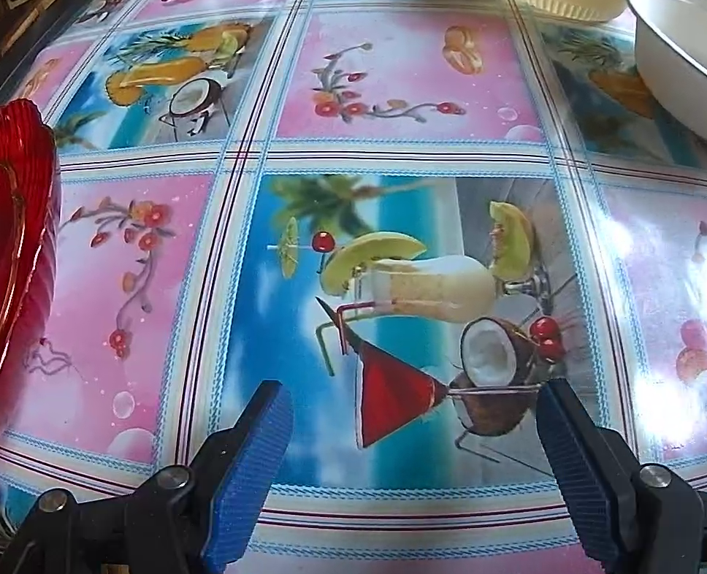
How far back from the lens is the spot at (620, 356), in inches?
5.5 in or so.
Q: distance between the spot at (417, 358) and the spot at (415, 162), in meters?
roughly 0.087 m
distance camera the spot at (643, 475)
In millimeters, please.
Maybe 67 mm.
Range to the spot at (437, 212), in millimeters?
174 mm.
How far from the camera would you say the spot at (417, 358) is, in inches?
About 5.8 in from the camera.
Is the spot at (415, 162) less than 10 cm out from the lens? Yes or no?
No
